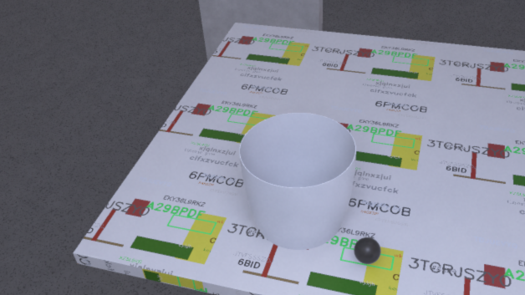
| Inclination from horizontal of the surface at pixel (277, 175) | 79° |
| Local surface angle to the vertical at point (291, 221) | 5° |
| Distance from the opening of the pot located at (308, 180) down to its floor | 14.5 centimetres |
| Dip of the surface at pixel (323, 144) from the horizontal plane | 87° |
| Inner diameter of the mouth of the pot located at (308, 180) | 16.8 centimetres |
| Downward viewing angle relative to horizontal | 40° |
